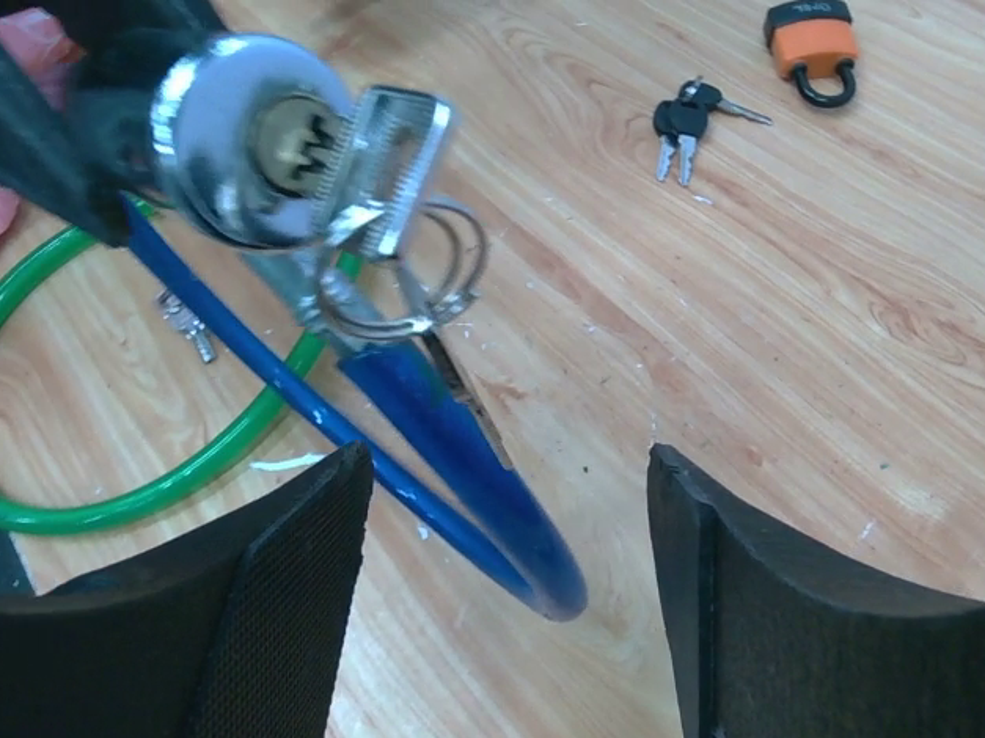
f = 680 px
### What's the range from the camera to the orange padlock located at (811, 38)? No need to be exact.
roughly 0.38 m

### Where does the orange padlock located at (811, 38) sit laterally compared with the fingertips? No need to be exact.
right 0.16 m

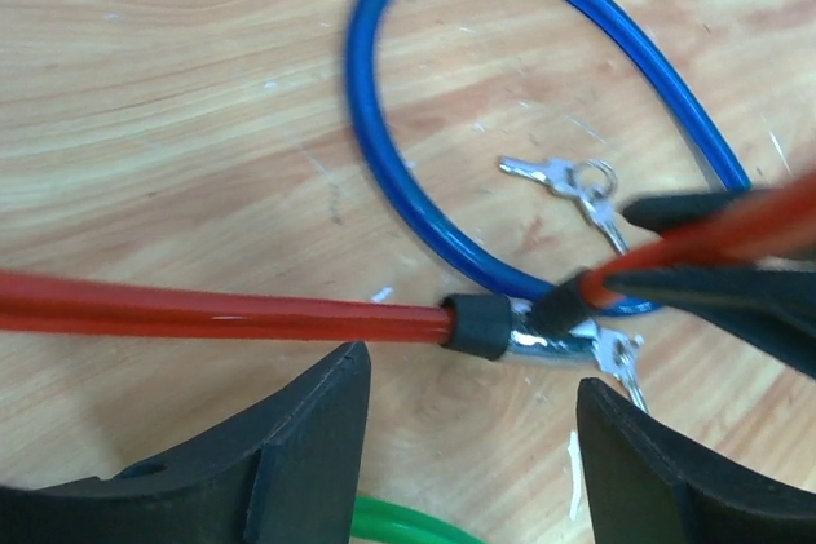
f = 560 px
### What's the range from the camera to the small silver key located at (620, 365)? No need to be exact.
roughly 0.25 m

### Where does the small silver key located at (620, 365) sit laterally compared with the fingertips? No need to be exact.
right 0.06 m

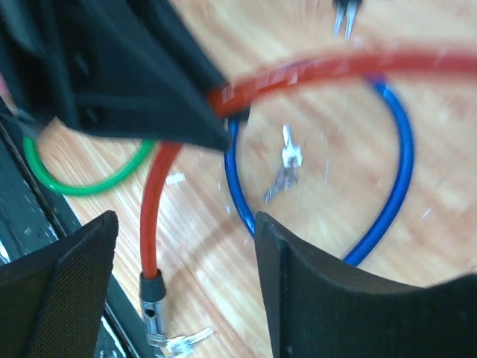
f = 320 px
### What's the range from the camera to the key located at (185, 341)? No need to be exact.
roughly 0.30 m

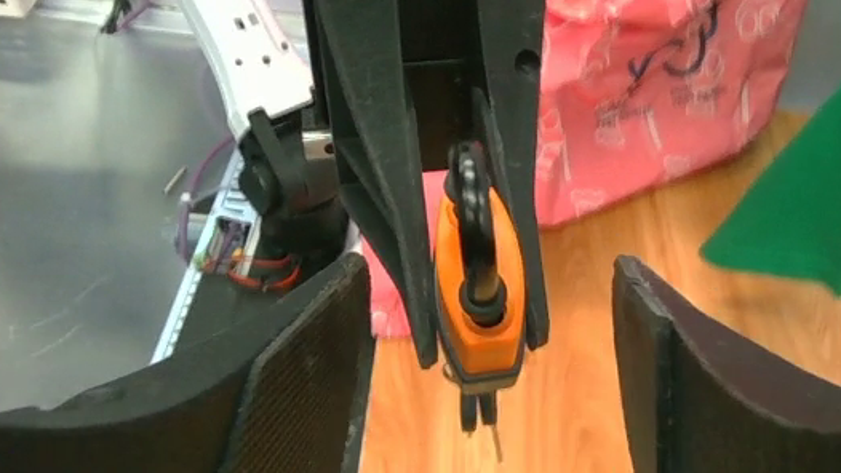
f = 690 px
### What's the range from the camera to the padlock located at (475, 290)? No need to be exact.
roughly 0.15 m

